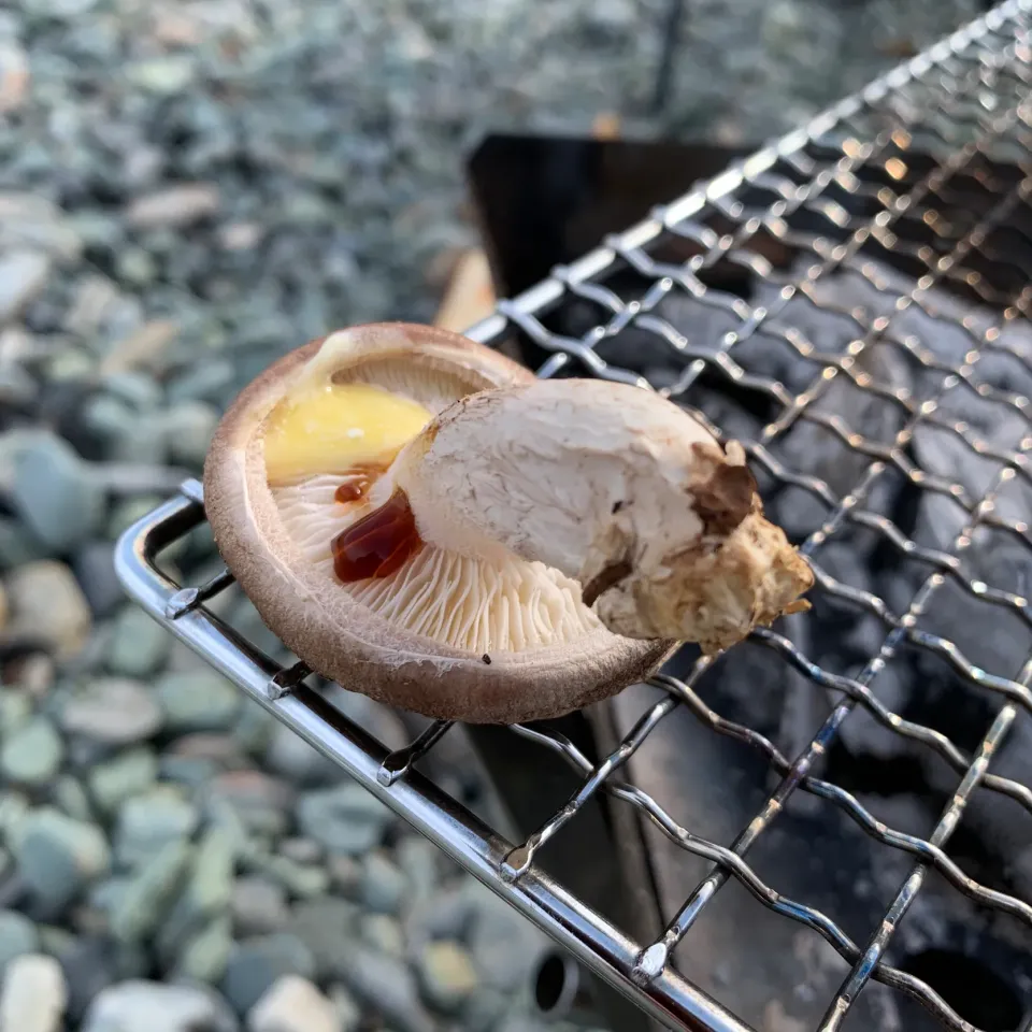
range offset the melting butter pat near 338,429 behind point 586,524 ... 35 mm.
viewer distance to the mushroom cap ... 170 mm.
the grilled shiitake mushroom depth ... 169 mm.
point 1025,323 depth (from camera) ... 264 mm.
